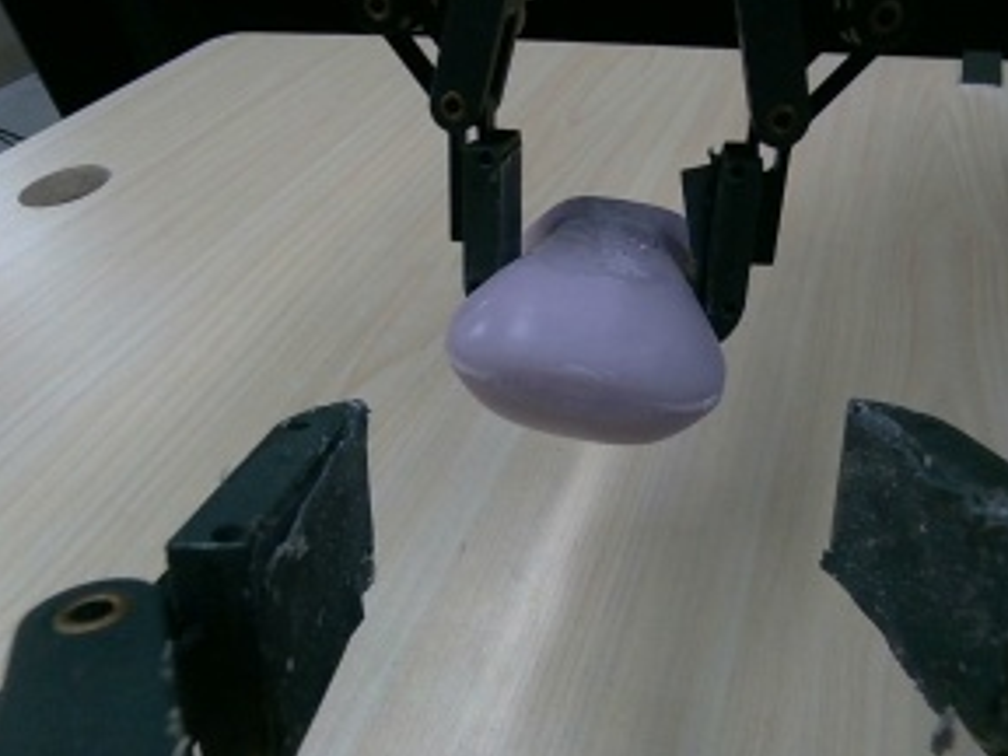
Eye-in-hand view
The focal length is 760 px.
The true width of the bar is 0.05m.
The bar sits 0.14m from the camera.
